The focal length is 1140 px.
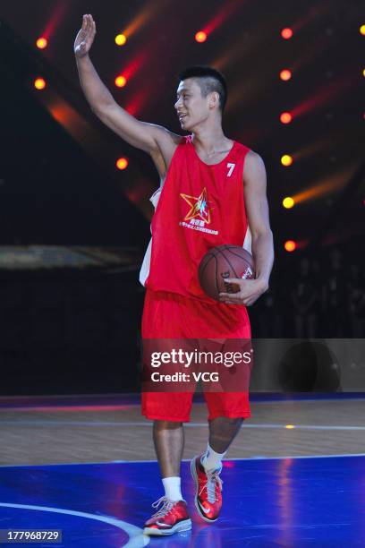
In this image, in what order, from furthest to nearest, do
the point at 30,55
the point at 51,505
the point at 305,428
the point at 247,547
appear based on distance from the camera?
the point at 30,55, the point at 305,428, the point at 51,505, the point at 247,547

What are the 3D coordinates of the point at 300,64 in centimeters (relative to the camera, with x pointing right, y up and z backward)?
(136, 241, -1309)

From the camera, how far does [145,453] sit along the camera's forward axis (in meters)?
7.48

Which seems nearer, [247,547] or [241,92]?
[247,547]

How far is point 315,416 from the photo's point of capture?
1027cm

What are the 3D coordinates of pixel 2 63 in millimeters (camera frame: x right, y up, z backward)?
(-1941, 2269, -12234)

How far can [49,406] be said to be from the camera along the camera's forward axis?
11219mm

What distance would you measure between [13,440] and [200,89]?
12.8 ft

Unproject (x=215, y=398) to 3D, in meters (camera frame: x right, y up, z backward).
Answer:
(0.15, -0.56, -5.15)

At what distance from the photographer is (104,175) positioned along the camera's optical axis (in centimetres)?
1283

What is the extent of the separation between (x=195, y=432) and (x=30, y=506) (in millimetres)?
3529

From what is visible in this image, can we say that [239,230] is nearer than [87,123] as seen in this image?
Yes

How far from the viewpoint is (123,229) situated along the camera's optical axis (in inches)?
507

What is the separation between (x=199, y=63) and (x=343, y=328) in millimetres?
3501

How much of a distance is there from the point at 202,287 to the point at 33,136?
26.0ft

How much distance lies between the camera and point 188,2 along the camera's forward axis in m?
12.8

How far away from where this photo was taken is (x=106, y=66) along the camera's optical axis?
41.1 feet

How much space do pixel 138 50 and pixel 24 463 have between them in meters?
6.75

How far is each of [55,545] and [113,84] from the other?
878 centimetres

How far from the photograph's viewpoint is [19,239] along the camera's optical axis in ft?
41.3

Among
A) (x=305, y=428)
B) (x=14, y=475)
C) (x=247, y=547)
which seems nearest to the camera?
(x=247, y=547)

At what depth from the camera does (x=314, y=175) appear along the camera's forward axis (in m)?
13.1

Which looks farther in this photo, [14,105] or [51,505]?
[14,105]
